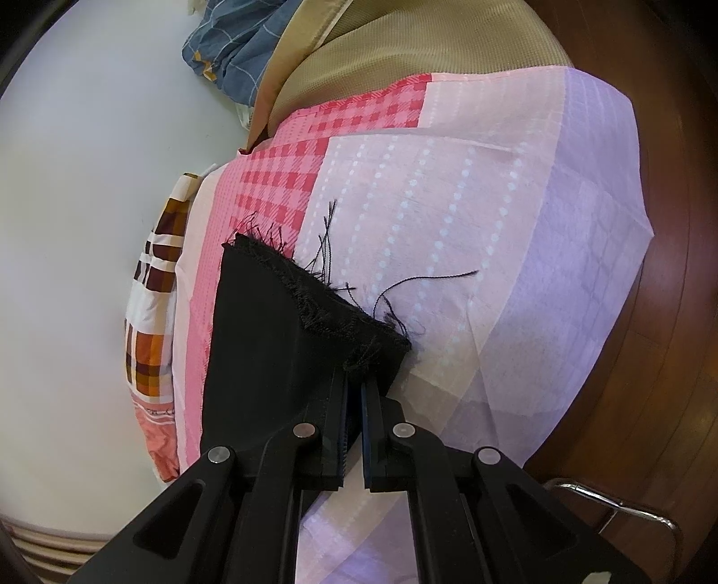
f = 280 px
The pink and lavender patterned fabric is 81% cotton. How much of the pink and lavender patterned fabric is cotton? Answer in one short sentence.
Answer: It is 81% cotton.
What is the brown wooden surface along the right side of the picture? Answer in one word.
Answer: Floor
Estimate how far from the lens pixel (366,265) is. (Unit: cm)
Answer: Pixel (366,265) lies at roughly 13.2 cm from the camera.
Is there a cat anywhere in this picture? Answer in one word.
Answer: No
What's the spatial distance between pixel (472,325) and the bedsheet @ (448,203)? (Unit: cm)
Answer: The direct distance between pixel (472,325) and the bedsheet @ (448,203) works out to 5.1 cm.
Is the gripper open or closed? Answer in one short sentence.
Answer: The gripper is closed, with only a narrow gap between its fingers.
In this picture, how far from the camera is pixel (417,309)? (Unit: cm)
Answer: Measured from the camera, pixel (417,309) is 11.5 cm away.
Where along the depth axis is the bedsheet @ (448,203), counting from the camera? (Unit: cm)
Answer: Measured from the camera, the bedsheet @ (448,203) is 10.5 cm away.
